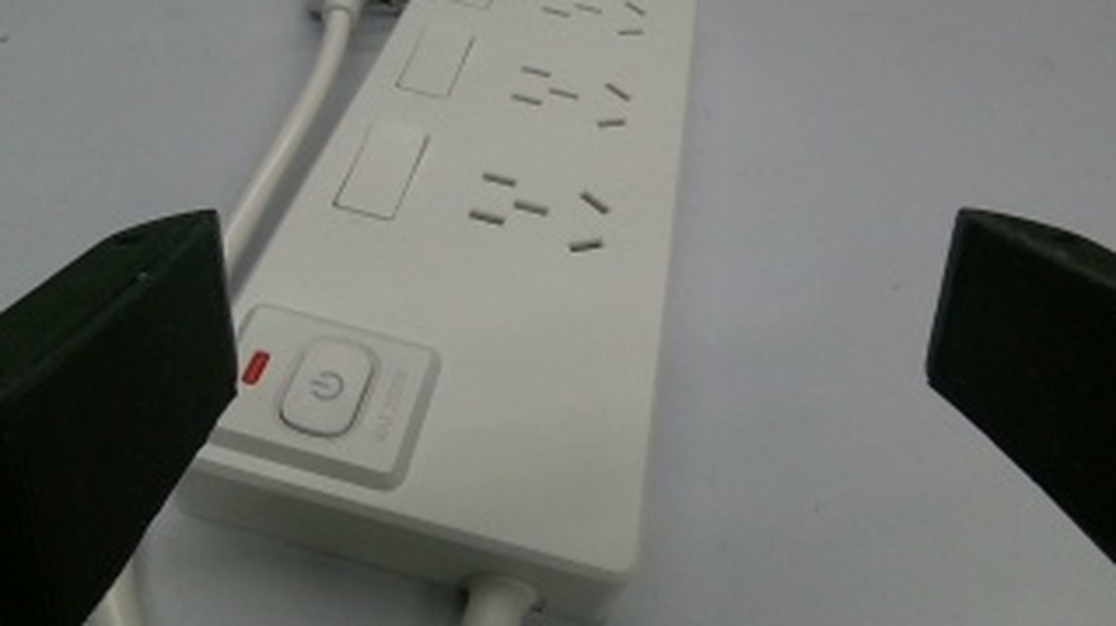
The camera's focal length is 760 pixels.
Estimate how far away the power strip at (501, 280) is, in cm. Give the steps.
True span: about 8.4 cm
Opposite edges: (286, 217), (659, 327)
Apparent span = sqrt((659 - 286)^2 + (327 - 217)^2) = 389 px
Depth = focal length * true span / apparent span = 760 * 8.4 / 389 = 16.4 cm
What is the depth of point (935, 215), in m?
0.23
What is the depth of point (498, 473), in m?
0.14
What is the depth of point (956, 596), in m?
0.16
